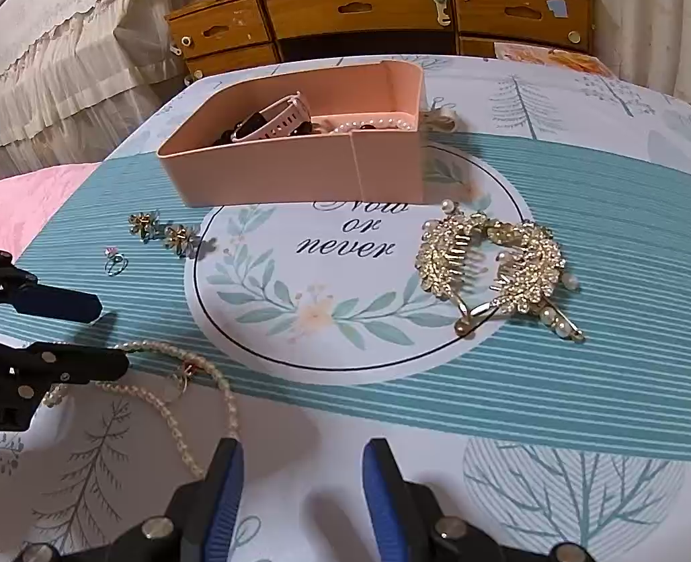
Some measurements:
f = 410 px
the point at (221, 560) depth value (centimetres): 7
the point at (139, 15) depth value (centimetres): 103
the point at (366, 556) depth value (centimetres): 12
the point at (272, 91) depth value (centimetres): 33
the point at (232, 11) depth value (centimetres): 97
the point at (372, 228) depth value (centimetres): 23
